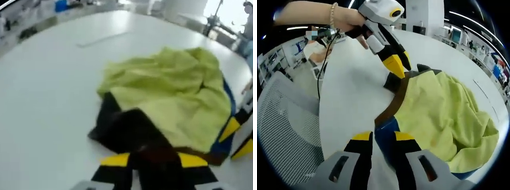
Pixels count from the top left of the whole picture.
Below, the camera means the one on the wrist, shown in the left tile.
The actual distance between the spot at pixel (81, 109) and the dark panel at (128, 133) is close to 10cm.
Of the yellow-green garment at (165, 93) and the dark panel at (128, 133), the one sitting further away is the yellow-green garment.
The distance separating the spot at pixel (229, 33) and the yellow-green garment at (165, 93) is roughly 85cm.
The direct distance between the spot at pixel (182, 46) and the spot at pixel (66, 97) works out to 42cm.
